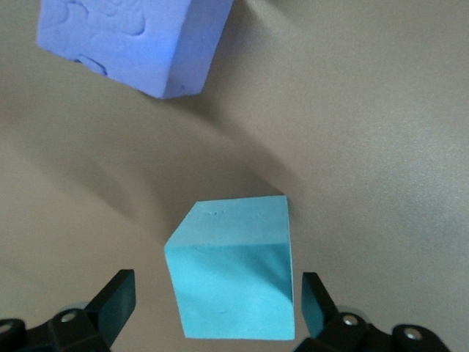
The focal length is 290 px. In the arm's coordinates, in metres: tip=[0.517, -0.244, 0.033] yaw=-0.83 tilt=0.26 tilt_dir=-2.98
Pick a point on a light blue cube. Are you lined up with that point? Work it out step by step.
Light blue cube: at (233, 290)
Spot straight below the gripper: (218, 286)
Gap right in the picture ≈ 0.011 m
Gap up in the picture ≈ 0.014 m
Picture right, in the arm's axes = (cos(yaw), sin(yaw)) = (cos(-0.83), sin(-0.83)) = (0.675, -0.738)
Picture up, in the arm's axes = (-sin(yaw), cos(yaw)) = (0.738, 0.675)
Move = gap right · picture right + gap up · picture up = 0.011 · (0.675, -0.738) + 0.014 · (0.738, 0.675) = (0.018, 0.001) m
Goal = tip + move = (0.517, -0.244) + (0.018, 0.001) = (0.535, -0.243) m
Length of the move = √(0.018² + 0.001²) = 0.018 m
Lined up (within 0.02 m)? 0.018 < 0.02, so yes
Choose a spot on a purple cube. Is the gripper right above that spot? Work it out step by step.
Purple cube: at (133, 40)
Spot straight below the gripper: (218, 286)
Gap right in the picture ≈ -0.025 m
Gap up in the picture ≈ 0.127 m
Picture right, in the arm's axes = (cos(yaw), sin(yaw)) = (cos(-0.83), sin(-0.83)) = (0.675, -0.738)
Picture up, in the arm's axes = (-sin(yaw), cos(yaw)) = (0.738, 0.675)
Move = gap right · picture right + gap up · picture up = -0.025 · (0.675, -0.738) + 0.127 · (0.738, 0.675) = (0.077, 0.104) m
Goal = tip + move = (0.517, -0.244) + (0.077, 0.104) = (0.594, -0.140) m
Length of the move = √(0.077² + 0.104²) = 0.129 m
Lined up (within 0.02 m)? 0.129 ≥ 0.02, so no
